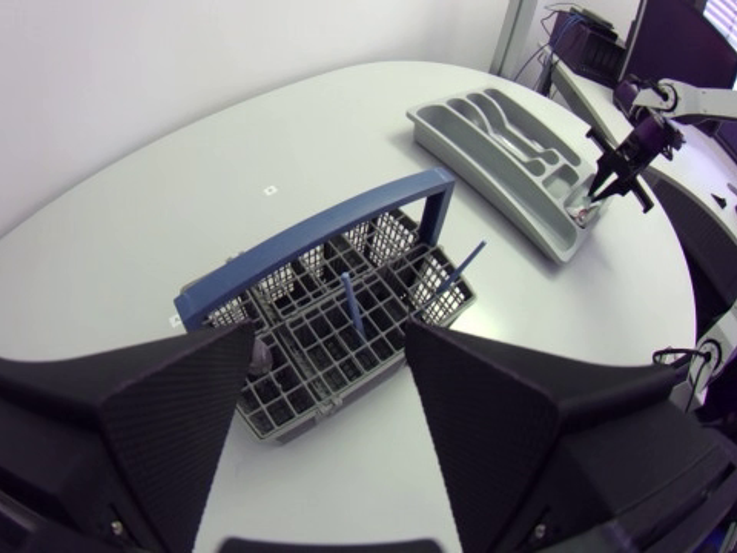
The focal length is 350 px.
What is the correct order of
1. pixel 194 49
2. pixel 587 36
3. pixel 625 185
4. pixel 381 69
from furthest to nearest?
pixel 587 36
pixel 381 69
pixel 194 49
pixel 625 185

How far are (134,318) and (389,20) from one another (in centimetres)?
86.2

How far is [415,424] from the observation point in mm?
348

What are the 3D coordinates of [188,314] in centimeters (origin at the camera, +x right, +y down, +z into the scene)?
(-9.5, 2.1, 16.7)

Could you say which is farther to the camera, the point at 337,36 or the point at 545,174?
the point at 337,36

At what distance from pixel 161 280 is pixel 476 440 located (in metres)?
0.434

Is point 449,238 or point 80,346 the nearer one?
point 80,346

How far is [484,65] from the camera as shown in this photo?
115.6 centimetres

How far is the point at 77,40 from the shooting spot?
290mm

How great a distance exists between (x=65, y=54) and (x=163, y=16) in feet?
0.579

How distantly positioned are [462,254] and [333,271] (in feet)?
0.786

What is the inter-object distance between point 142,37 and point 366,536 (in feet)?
2.450

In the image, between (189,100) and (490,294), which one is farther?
(189,100)

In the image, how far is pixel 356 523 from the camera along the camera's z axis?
0.287 meters

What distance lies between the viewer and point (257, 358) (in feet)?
0.797

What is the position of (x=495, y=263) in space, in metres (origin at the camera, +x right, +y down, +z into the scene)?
(0.179, -0.016, 0.469)

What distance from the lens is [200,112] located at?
0.574 m

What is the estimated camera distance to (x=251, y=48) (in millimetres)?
542

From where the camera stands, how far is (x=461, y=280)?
302mm

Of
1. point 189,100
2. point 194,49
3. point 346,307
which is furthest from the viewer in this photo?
point 189,100

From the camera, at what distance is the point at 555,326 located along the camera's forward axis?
428 millimetres

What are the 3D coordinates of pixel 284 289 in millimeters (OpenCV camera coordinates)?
(-68, 11, 279)

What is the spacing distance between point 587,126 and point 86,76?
1129mm
